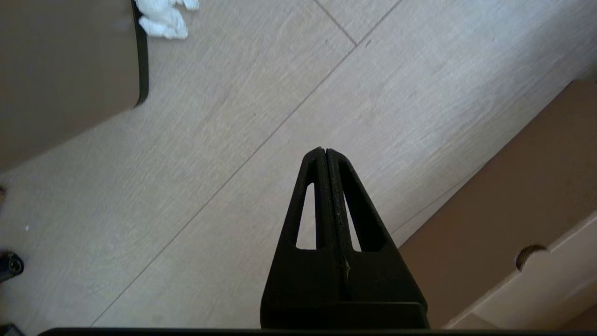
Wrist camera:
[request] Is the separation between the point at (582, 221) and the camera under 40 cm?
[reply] yes
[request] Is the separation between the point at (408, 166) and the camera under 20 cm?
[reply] no
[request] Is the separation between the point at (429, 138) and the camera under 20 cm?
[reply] no
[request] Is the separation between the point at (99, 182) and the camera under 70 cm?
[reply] yes
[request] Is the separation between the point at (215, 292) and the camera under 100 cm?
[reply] yes
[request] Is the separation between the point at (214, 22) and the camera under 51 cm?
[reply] yes
